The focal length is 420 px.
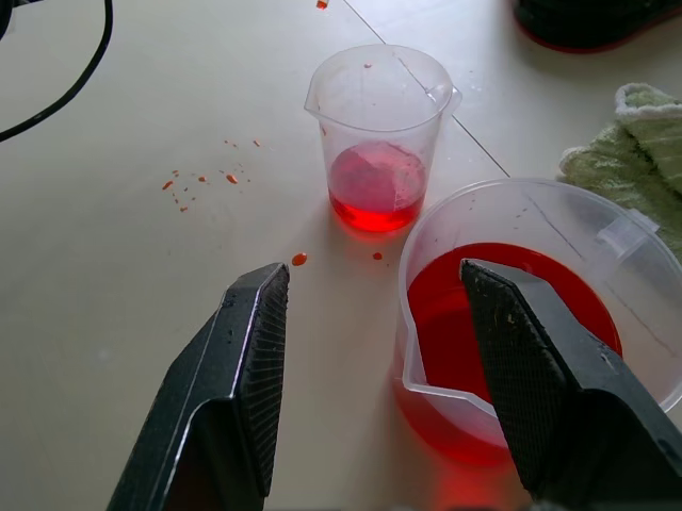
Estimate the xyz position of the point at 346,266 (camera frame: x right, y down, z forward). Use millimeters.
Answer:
(6, 7, 273)

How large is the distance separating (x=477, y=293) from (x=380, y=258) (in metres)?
0.18

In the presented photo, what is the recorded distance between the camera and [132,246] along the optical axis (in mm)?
288

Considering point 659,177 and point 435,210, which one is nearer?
point 435,210

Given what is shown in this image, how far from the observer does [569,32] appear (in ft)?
1.20

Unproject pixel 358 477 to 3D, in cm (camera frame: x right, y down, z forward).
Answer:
(1.0, 11.1, 20.5)

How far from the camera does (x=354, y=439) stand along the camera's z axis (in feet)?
0.70

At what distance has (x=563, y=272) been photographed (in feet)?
0.60

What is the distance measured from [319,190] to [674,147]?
23.1 cm

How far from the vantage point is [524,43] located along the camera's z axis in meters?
0.39

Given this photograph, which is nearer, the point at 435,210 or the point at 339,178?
the point at 435,210

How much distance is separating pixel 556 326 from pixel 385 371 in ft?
0.58

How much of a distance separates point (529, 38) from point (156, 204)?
378mm

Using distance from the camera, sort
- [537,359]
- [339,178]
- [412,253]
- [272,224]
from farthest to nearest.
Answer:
1. [272,224]
2. [339,178]
3. [412,253]
4. [537,359]

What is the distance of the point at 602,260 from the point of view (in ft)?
0.57

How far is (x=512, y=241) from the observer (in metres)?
0.19

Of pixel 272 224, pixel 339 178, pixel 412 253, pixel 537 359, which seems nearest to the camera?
pixel 537 359

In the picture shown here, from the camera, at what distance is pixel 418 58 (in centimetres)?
24.4

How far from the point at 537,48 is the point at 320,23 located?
0.722 feet

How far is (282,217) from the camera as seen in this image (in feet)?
0.97

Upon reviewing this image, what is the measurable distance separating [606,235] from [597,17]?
28.9 centimetres

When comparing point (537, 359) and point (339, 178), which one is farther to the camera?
point (339, 178)

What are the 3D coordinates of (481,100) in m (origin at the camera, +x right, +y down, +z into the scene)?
(0.123, -0.135, 0.353)
